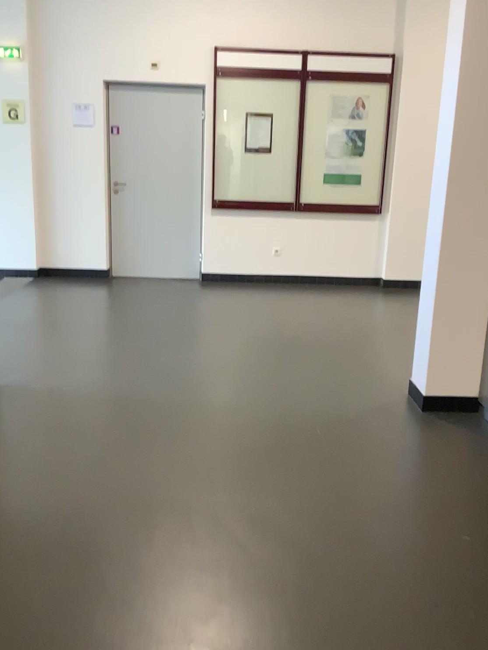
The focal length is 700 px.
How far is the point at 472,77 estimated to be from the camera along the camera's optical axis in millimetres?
3549

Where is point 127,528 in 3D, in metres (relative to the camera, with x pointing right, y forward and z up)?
(-0.44, 2.66, -0.77)

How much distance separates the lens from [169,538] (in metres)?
2.61

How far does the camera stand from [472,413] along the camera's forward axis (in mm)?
3943

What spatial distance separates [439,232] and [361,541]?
1854 mm

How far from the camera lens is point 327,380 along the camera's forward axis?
4.43 meters

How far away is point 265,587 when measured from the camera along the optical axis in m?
2.34

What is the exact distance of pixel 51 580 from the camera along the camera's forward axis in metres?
2.33

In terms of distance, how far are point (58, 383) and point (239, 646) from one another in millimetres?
2513

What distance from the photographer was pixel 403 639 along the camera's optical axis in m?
2.11

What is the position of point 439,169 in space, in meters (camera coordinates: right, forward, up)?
(1.04, 3.73, 0.83)

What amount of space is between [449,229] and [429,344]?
2.16ft

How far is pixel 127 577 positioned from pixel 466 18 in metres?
3.02

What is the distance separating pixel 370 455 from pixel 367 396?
0.82 metres

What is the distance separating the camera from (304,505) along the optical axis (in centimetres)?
289

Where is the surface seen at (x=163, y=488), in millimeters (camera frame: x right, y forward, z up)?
(-341, 2982, -696)

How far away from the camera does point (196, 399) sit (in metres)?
4.04

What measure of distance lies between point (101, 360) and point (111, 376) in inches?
13.6
